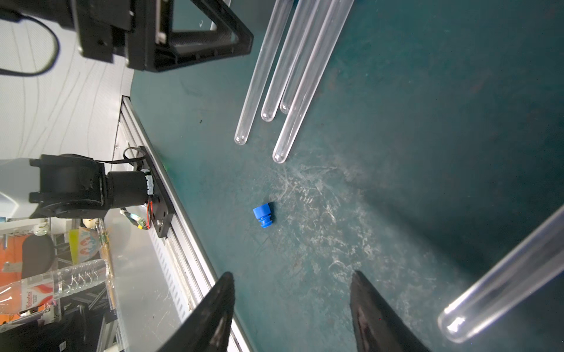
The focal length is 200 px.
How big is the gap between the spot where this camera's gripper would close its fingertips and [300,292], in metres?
0.103

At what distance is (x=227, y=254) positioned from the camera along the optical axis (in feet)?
0.819

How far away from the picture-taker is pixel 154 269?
1.268 feet

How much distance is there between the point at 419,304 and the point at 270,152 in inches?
6.40

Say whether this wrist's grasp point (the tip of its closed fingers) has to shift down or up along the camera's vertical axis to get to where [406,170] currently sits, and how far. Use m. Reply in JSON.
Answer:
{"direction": "up", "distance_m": 0.051}

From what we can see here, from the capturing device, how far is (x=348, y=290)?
155 millimetres

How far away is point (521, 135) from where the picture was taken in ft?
0.331

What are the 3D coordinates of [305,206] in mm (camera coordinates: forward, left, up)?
(179, -16, -29)

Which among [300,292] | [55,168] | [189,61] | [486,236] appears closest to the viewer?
[486,236]

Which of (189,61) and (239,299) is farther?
(239,299)

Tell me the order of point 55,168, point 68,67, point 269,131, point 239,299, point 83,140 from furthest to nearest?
point 83,140 > point 68,67 > point 55,168 > point 239,299 > point 269,131

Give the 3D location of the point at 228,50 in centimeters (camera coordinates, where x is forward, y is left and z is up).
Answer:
(16.0, 4.9, 9.2)

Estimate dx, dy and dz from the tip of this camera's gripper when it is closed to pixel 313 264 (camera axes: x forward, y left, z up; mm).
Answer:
(78, -22, -25)

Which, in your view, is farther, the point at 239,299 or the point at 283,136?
the point at 239,299

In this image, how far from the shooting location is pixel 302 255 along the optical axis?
0.181m

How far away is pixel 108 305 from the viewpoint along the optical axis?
583mm

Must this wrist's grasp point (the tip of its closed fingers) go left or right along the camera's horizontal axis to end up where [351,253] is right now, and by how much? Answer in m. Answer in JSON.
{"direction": "right", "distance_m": 0.049}

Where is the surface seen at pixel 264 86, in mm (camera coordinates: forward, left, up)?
(212, 25, 85)

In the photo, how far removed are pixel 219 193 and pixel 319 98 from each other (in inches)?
6.73

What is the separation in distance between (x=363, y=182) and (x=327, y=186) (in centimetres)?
3.0

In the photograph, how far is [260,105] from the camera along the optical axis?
8.48 inches

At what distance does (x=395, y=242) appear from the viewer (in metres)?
0.135

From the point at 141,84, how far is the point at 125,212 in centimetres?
26.8

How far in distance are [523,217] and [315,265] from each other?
13.1 centimetres

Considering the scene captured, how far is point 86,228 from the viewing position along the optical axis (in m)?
0.633

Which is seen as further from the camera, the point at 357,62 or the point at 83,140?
the point at 83,140

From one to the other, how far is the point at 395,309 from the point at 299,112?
6.27 inches
